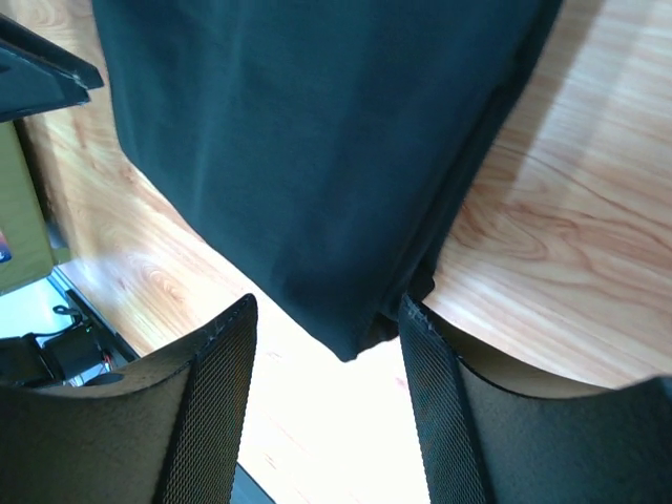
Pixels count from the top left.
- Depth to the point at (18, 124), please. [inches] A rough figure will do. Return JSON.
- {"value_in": 20}
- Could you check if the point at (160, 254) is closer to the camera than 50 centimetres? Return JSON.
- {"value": true}
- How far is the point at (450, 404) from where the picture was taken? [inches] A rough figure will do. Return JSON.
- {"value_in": 4}
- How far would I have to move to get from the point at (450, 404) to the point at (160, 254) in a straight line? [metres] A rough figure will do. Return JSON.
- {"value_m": 0.32}
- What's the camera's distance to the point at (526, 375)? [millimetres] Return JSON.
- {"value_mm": 80}
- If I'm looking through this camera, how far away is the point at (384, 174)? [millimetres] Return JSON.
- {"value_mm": 139}
